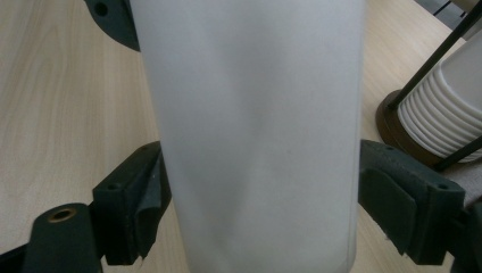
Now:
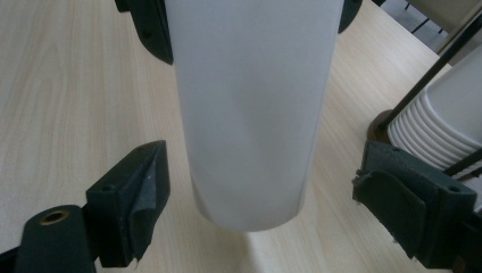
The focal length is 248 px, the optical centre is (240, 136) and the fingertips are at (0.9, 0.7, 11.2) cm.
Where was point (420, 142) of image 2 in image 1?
[432, 121]
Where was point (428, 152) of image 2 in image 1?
[440, 132]
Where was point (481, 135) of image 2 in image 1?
out of view
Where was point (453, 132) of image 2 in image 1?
[468, 108]
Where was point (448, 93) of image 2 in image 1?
[463, 68]
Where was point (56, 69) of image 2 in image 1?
[56, 50]
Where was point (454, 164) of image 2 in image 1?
[468, 143]
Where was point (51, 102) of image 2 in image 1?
[50, 82]
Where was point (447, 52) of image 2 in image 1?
[459, 26]
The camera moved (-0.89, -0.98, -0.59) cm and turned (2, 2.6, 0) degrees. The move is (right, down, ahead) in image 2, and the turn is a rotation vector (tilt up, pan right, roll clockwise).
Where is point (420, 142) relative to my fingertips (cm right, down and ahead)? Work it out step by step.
Same point in image 1: (432, 121)
Lens distortion: small
Corrected for the turn = (432, 121) rotated by (-2, -2.6, 0) degrees = (414, 130)
Shift in y = 130 - 142 = -12 px
Pixels from centre = 130 - 136 = -6 px
Depth = (focal length × move down - pixels from centre × move ahead) / shift = (248 × (-0.98) - (-6) × (-0.59)) / (-12) = (-243.04 - 3.54) / (-12) = -246.58 / (-12) = 20.5 cm
Right of the camera = (x - centre x) × depth / focal length = (420 - 240) × 20.5 / 248 = 14.9 cm
Down from the camera = (y - centre y) × depth / focal length = (142 - 136) × 20.5 / 248 = 0.5 cm
Offset = (right, down, depth) - fingertips = (14.9, 0.5, 20.5) - (0.9, 0.7, 11.2) = (14.0, -0.2, 9.3) cm
Would closing now pinch that exact spot? no
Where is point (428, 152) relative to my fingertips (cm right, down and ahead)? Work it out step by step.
Same point in image 1: (440, 132)
Lens distortion: small, but the point shifts too little to triangulate reliably
Estimated depth ≈ 20.1 cm
Right of the camera ≈ 15.4 cm
Down from the camera ≈ 1.4 cm
Offset = (right, down, depth) - fingertips = (15.4, 1.4, 20.1) - (0.9, 0.7, 11.2) = (14.5, 0.7, 8.9) cm
Would closing now pinch that exact spot? no
